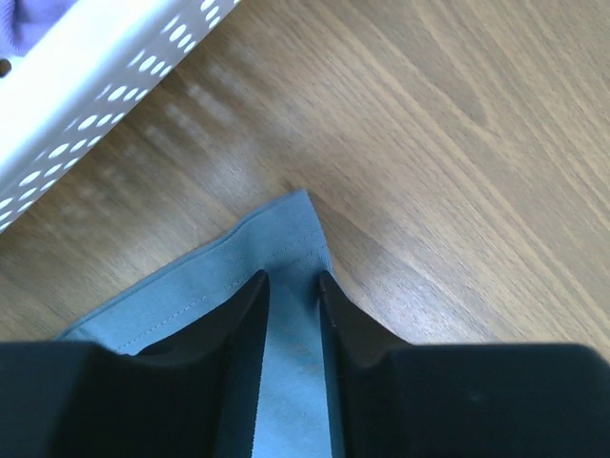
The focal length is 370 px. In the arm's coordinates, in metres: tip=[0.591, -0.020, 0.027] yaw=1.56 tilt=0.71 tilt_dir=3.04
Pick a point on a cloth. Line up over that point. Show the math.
Cloth: at (280, 240)
Spot straight below the gripper: (291, 278)
Offset right in the picture ≈ -0.003 m
Offset up in the picture ≈ 0.015 m
Picture right, in the arm's axes = (cos(yaw), sin(yaw)) = (cos(1.56), sin(1.56)) = (0.011, 1.000)
Picture up, in the arm's axes = (-sin(yaw), cos(yaw)) = (-1.000, 0.011)
Move = offset right · picture right + offset up · picture up = -0.003 · (0.011, 1.000) + 0.015 · (-1.000, 0.011) = (-0.015, -0.003) m
Goal = tip + move = (0.591, -0.020) + (-0.015, -0.003) = (0.576, -0.023) m
Distance to move = √((-0.015)² + (-0.003)²) = 0.015 m
Lined up to begin with (within 0.02 m)? 0.015 < 0.02, so yes
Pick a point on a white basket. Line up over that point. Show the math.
White basket: at (111, 50)
Spot straight below the gripper: (291, 278)
Offset right in the picture ≈ -0.028 m
Offset up in the picture ≈ 0.061 m
Picture right, in the arm's axes = (cos(yaw), sin(yaw)) = (cos(1.56), sin(1.56)) = (0.011, 1.000)
Picture up, in the arm's axes = (-sin(yaw), cos(yaw)) = (-1.000, 0.011)
Move = offset right · picture right + offset up · picture up = -0.028 · (0.011, 1.000) + 0.061 · (-1.000, 0.011) = (-0.061, -0.027) m
Goal = tip + move = (0.591, -0.020) + (-0.061, -0.027) = (0.530, -0.047) m
Distance to move = √((-0.061)² + (-0.027)²) = 0.067 m
Lined up to begin with (within 0.02 m)? 0.067 ≥ 0.02, so no
